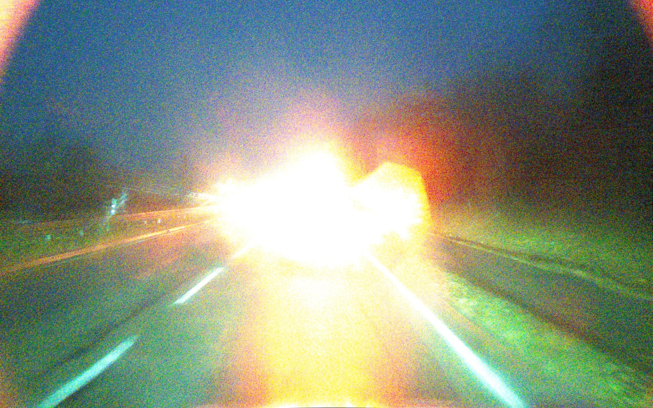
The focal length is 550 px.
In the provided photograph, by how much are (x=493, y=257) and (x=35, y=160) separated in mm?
44257

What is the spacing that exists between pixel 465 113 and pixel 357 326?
74.3 feet

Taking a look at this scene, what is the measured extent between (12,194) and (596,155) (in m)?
31.6

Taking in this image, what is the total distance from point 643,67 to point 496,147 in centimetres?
921

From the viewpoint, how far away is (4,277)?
9.88 m

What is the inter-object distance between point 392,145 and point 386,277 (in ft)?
140

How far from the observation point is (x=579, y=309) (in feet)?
23.9

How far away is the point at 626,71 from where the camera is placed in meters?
15.4

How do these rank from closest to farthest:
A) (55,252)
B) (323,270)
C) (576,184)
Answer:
(323,270) < (55,252) < (576,184)

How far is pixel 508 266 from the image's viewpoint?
39.6ft

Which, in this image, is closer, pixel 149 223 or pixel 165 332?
pixel 165 332

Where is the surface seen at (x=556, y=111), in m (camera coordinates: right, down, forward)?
(8.43, -3.18, 20.59)

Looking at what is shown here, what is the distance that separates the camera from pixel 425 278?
997 centimetres

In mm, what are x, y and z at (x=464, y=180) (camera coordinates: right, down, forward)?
(7588, -1117, 31373)

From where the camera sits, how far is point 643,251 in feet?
39.6

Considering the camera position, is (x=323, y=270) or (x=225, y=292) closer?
(x=225, y=292)

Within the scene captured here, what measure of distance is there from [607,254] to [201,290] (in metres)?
9.59

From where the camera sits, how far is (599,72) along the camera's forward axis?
65.1ft

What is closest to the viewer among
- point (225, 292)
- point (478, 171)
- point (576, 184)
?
point (225, 292)

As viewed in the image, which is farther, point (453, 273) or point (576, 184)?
point (576, 184)

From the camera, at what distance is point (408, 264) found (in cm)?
1183

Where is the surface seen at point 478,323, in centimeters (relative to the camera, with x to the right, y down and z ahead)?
(180, 143, 675)

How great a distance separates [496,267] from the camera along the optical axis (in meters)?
12.0
